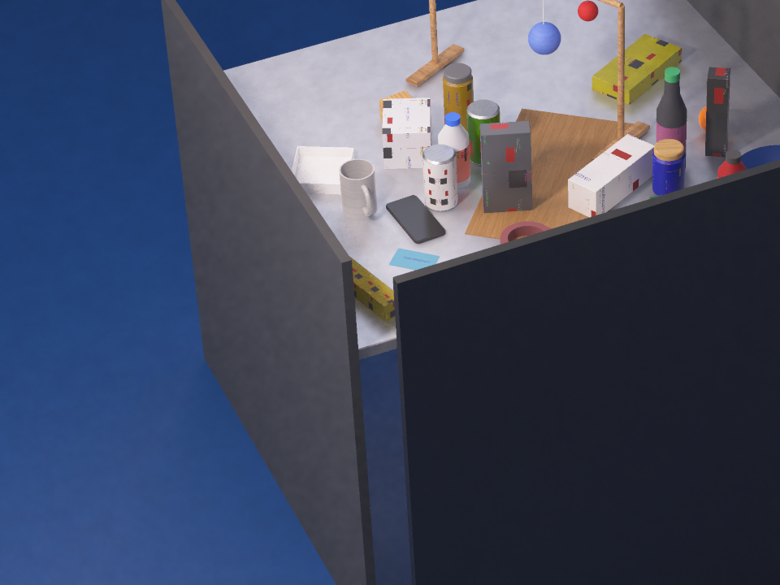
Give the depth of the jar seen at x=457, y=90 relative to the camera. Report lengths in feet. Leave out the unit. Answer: 18.4
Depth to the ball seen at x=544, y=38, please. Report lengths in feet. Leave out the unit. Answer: 18.3
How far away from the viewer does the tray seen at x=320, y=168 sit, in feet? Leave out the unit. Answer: 18.4
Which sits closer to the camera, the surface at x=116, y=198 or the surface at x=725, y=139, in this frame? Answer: surface at x=725, y=139
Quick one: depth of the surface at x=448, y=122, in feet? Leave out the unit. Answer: 17.9
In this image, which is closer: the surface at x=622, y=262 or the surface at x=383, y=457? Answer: surface at x=622, y=262
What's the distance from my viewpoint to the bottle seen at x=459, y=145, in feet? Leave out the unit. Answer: 18.0
